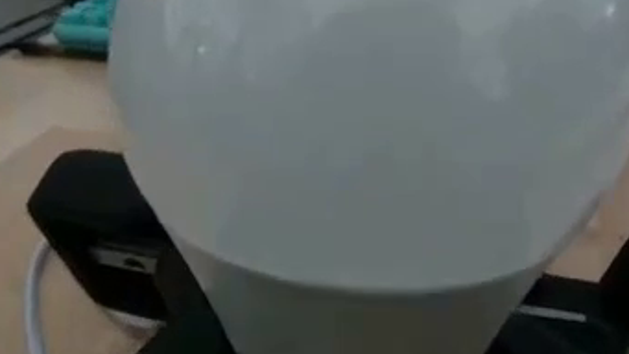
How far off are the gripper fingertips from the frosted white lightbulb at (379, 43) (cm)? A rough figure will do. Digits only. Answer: 7
